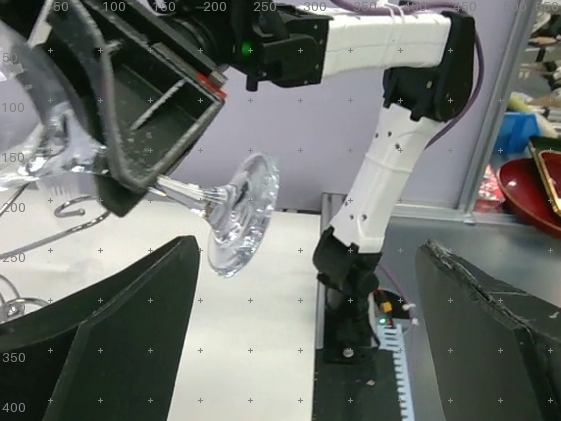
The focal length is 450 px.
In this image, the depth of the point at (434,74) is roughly 0.49 m.
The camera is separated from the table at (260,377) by 0.62 m.
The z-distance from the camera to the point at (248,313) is 0.71 m.
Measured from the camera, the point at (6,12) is 0.26 m away.
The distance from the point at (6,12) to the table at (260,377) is 0.51 m.
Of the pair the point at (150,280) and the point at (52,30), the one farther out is the point at (52,30).
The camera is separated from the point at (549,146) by 1.08 m.
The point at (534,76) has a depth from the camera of 1.22 m.
